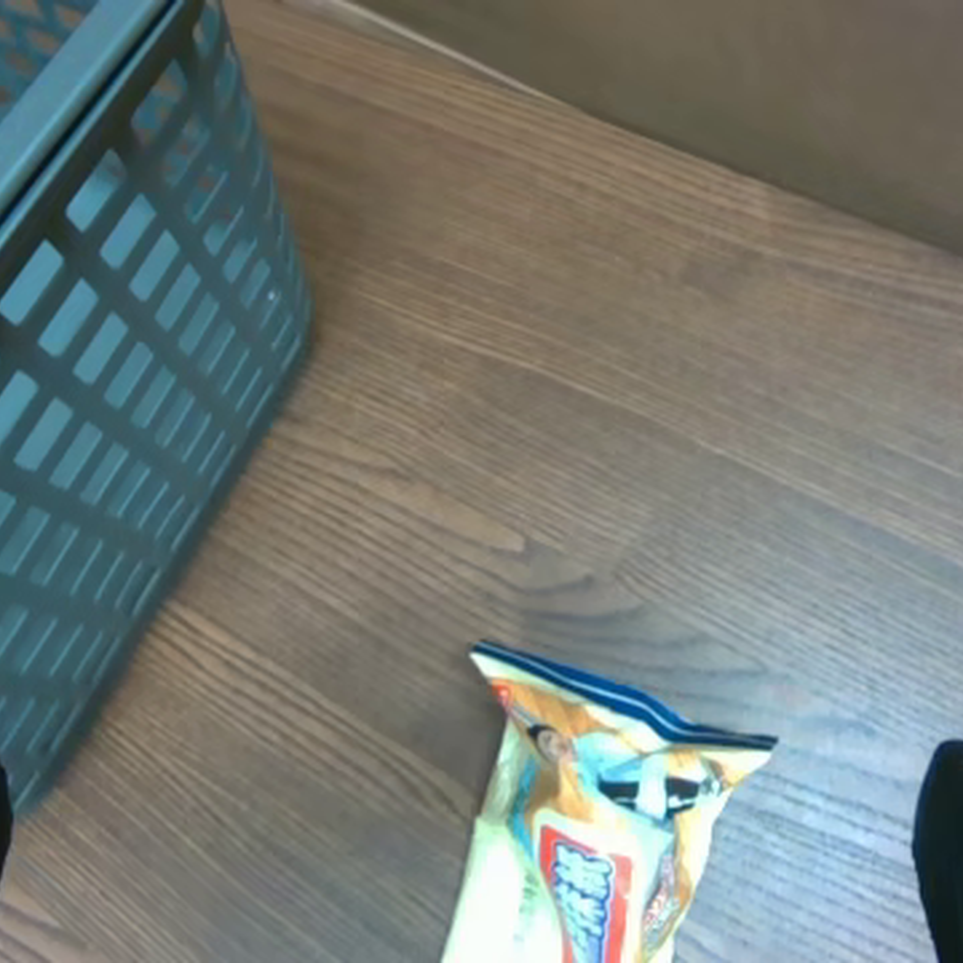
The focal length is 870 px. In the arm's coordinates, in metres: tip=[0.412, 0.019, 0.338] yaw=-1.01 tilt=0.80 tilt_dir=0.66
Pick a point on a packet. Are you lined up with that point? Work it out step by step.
Packet: at (613, 777)
Spot straight below the gripper: (516, 791)
Gap right in the picture ≈ 0.041 m
Gap up in the picture ≈ 0.005 m
Picture right, in the arm's axes = (cos(yaw), sin(yaw)) = (cos(-1.01), sin(-1.01)) = (0.532, -0.847)
Picture up, in the arm's axes = (-sin(yaw), cos(yaw)) = (0.847, 0.532)
Move = gap right × picture right + gap up × picture up = 0.041 × (0.532, -0.847) + 0.005 × (0.847, 0.532) = (0.026, -0.032) m
New position = tip + move = (0.412, 0.019) + (0.026, -0.032) = (0.438, -0.013) m
Length of the move = √(0.026² + (-0.032)²) = 0.041 m
Lined up (within 0.02 m)? 0.041 ≥ 0.02, so no
